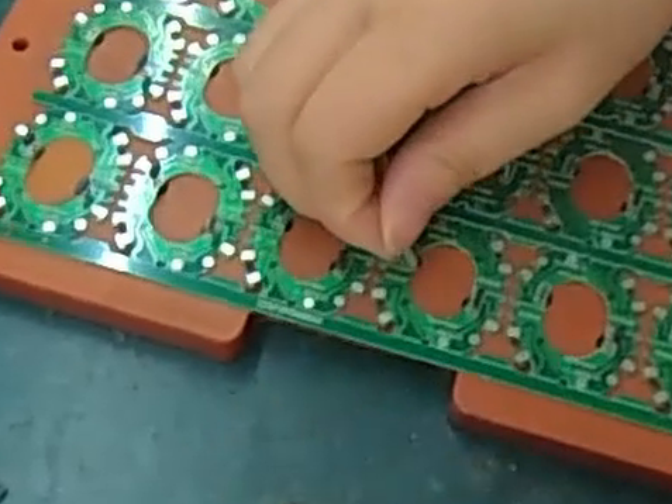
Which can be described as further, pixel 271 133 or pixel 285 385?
pixel 285 385

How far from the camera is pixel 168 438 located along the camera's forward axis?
0.843 ft

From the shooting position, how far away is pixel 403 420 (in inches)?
10.33

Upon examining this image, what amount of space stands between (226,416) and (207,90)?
0.088 meters

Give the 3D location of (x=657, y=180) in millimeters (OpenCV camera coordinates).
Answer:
(86, -19, 277)

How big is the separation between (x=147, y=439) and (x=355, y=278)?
64 mm

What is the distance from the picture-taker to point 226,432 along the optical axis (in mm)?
258

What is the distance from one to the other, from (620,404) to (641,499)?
0.082ft

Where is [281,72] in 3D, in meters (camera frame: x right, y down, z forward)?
(-0.012, -0.041, 0.233)

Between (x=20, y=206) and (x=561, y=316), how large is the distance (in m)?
0.139

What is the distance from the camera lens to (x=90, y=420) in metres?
0.259

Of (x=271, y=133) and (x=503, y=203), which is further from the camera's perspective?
(x=503, y=203)

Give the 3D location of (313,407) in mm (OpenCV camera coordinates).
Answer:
(-6, 39, 263)

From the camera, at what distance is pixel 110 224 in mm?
263

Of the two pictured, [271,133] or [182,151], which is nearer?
[271,133]

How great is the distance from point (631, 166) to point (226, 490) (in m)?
0.135

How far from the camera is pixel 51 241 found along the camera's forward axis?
262mm

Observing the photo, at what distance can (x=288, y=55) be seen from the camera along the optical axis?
232 mm

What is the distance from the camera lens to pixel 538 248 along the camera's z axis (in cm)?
26.6

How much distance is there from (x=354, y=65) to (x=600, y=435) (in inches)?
4.12

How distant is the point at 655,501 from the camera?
0.255 m
